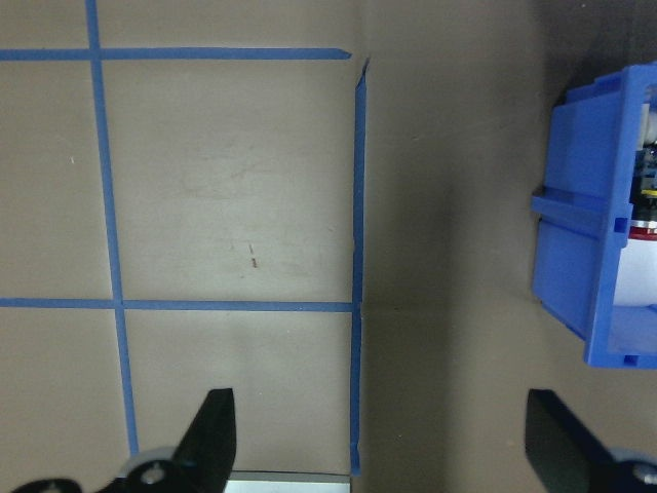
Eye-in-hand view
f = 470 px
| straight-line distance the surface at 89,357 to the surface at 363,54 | 16 inches |
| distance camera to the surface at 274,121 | 17 inches |
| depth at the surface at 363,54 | 17 inches |
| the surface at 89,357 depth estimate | 19 inches |
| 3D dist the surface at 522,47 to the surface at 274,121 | 9 inches |
